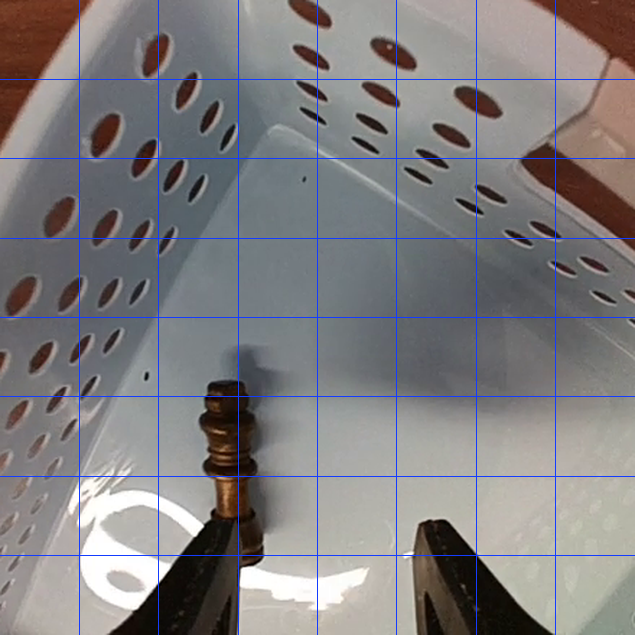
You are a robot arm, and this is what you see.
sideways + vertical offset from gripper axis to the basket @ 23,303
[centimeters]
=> left 5.2, up 5.5
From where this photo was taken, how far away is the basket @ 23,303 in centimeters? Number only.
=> 7.3
